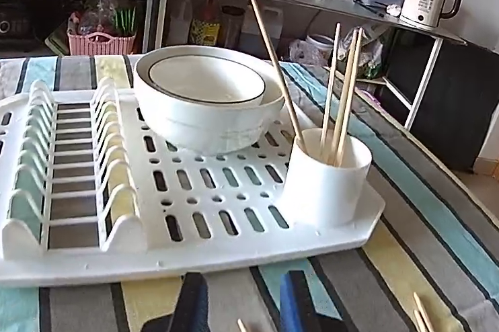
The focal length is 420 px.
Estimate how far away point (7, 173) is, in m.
0.332
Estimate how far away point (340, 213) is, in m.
0.344
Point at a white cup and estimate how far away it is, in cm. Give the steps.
Pixel: (320, 195)
Opposite edges: (287, 170), (362, 190)
Apparent size = sqrt((362 - 287)^2 + (190 - 170)^2) = 78 px
True size: about 6.4 cm
Distance = focal length * true size / apparent size = 420 * 6.4 / 78 = 34.5 cm
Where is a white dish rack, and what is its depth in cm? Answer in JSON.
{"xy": [62, 189], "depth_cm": 33.5}
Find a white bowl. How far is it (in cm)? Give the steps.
Pixel: (174, 107)
Opposite edges: (136, 97), (282, 103)
Apparent size = sqrt((282 - 136)^2 + (103 - 97)^2) = 146 px
True size: about 13.4 cm
Distance = focal length * true size / apparent size = 420 * 13.4 / 146 = 38.5 cm
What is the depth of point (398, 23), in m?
1.287
